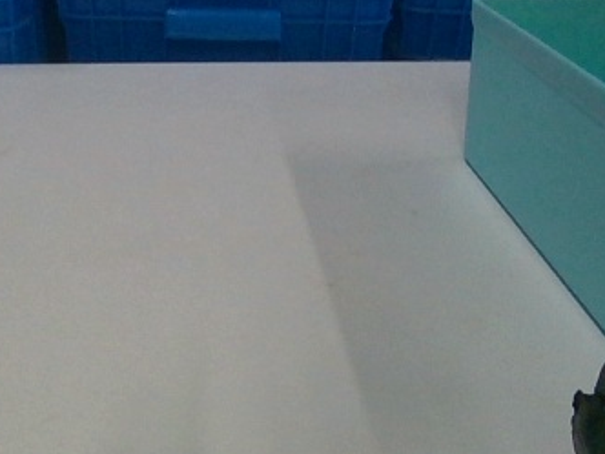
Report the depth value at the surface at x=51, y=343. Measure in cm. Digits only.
31

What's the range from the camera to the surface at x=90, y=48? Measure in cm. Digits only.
66

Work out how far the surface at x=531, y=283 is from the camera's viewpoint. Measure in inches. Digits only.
15

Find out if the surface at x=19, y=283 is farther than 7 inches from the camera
yes

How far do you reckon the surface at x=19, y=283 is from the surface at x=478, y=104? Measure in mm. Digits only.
279

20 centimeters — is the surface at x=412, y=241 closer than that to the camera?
no

